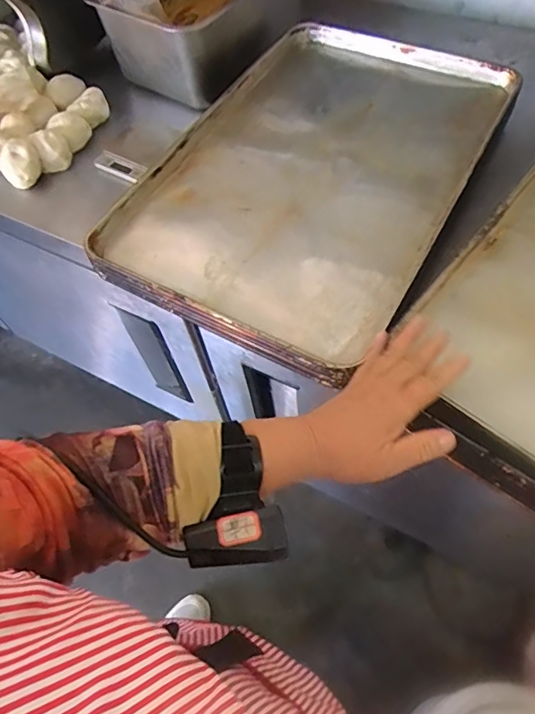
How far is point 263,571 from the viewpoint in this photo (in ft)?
4.132

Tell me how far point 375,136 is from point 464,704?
906 mm

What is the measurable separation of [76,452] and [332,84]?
748 mm

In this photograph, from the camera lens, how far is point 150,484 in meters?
0.350

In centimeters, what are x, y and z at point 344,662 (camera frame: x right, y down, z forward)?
(17.0, 66.9, 114.5)

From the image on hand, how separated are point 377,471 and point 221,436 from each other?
118 millimetres

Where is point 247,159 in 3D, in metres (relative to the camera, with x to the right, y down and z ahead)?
(-0.030, -0.293, 0.759)

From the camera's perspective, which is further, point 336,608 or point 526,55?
point 336,608

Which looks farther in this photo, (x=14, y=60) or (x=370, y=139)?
(x=14, y=60)

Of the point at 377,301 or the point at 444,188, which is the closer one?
the point at 377,301

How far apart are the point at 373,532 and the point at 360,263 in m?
0.826

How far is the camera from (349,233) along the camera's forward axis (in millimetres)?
675

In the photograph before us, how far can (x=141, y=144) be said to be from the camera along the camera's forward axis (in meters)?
0.857

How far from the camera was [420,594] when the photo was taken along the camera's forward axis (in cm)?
116.6

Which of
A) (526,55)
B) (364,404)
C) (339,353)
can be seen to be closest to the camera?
(364,404)

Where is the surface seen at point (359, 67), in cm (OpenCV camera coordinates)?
(15.5, -48.6, 85.1)

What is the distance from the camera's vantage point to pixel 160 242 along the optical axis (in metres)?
0.697

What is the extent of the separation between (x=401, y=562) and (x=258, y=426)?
98.2cm

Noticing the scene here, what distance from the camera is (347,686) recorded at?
1129mm

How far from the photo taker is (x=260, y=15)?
0.874 metres

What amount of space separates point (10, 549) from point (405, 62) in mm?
909

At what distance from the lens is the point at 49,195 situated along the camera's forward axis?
2.790ft

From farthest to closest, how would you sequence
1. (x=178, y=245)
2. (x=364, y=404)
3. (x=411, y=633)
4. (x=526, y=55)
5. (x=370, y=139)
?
1. (x=411, y=633)
2. (x=526, y=55)
3. (x=370, y=139)
4. (x=178, y=245)
5. (x=364, y=404)
